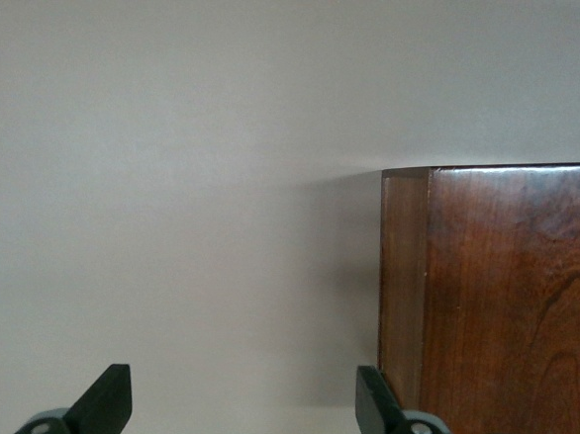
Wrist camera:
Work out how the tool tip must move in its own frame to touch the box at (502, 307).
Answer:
right: 26.2 centimetres, down: 3.1 centimetres, forward: 24.4 centimetres
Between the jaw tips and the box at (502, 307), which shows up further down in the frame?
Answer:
the jaw tips
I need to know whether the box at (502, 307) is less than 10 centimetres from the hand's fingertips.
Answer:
no
